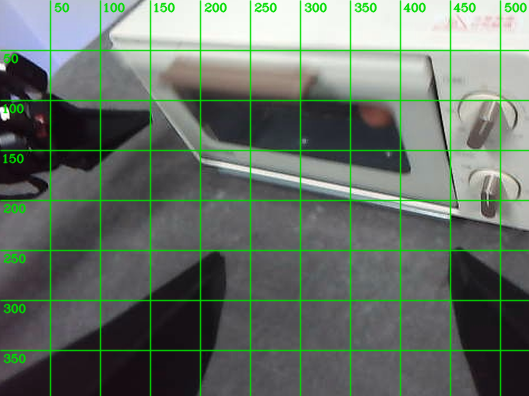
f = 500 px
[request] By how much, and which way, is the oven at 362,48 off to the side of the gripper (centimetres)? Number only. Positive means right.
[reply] +1.6
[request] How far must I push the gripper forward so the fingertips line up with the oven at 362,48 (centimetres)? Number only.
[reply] 22.2
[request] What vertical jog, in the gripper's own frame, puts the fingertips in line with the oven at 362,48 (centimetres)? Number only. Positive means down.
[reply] -1.3
